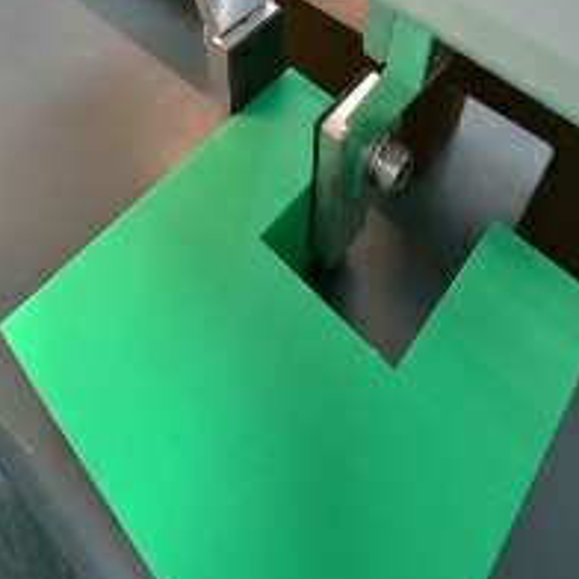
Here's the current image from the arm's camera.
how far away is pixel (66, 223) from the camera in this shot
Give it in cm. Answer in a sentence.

The distance from the camera to pixel (66, 223) is 15.8 cm.

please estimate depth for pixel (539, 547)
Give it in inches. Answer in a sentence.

Relative to the camera, pixel (539, 547) sits at a depth of 4.7 in.

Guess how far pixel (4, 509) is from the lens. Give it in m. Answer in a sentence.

The estimated depth of pixel (4, 509) from the camera is 0.105 m.

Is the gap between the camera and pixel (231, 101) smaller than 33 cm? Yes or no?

Yes.

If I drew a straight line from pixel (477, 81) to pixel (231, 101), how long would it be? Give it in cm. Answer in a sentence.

A straight line from pixel (477, 81) to pixel (231, 101) would be 7.4 cm long.

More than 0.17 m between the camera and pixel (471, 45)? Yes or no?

No.

